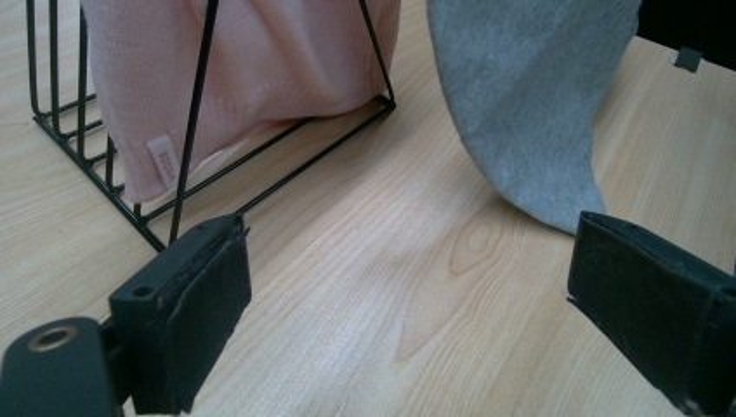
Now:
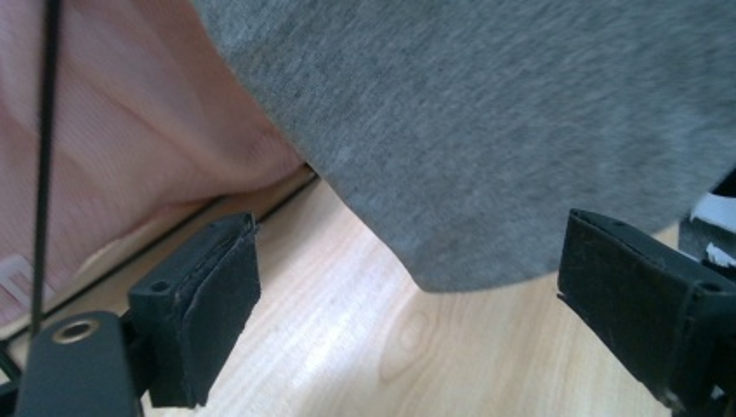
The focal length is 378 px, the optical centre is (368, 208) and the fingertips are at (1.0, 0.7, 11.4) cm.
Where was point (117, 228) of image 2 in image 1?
[229, 133]
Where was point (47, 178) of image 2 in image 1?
[204, 70]
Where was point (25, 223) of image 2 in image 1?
[181, 103]
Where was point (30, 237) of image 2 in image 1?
[185, 118]
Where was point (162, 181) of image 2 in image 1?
[267, 90]
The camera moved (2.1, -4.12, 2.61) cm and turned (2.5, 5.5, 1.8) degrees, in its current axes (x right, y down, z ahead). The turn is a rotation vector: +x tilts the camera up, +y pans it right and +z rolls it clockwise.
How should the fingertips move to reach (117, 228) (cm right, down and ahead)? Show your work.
Same point in image 1: (229, 133)
Lens distortion: small
With the camera's turn undone = (229, 133) rotated by (-2.5, -5.5, -1.8) degrees = (185, 152)
Parallax in y = 152 - 228 = -76 px
Pixels from centre = 152 - 208 = -56 px
Depth = (focal length * move down - pixels from centre * move ahead) / parallax = (378 * (-4.12) - (-56) * 2.61) / (-76) = (-1557.36 - (-146.16)) / (-76) = -1411.2 / (-76) = 18.6 cm
Right of the camera: about -12.5 cm
Down from the camera: about 1.0 cm
From the fingertips = (right, down, depth) - fingertips = (-12.5, 1.0, 18.6) - (1.0, 0.7, 11.4) = (-13.5, 0.3, 7.2) cm
If I closed now, would that point be between the fingertips? no
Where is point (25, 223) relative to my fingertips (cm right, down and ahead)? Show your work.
Same point in image 1: (181, 103)
Lens distortion: small
With the camera's turn undone = (181, 103) rotated by (-2.5, -5.5, -1.8) degrees = (133, 122)
Parallax in x = 133 - 25 = 108 px
Pixels from centre = 133 - 368 = -235 px
Depth = (focal length * move right - pixels from centre * move ahead) / parallax = (378 * 2.1 - (-235) * 2.61) / 108 = (793.8 - (-613.35)) / 108 = 1407.15 / 108 = 13.0 cm
Right of the camera = (x - centre x) * depth / focal length = (25 - 368) * 13.0 / 378 = -11.8 cm
Down from the camera = (y - centre y) * depth / focal length = (223 - 208) * 13.0 / 378 = 0.5 cm
From the fingertips = (right, down, depth) - fingertips = (-11.8, 0.5, 13.0) - (1.0, 0.7, 11.4) = (-12.8, -0.2, 1.6) cm
If I closed now, would that point be between the fingertips? no
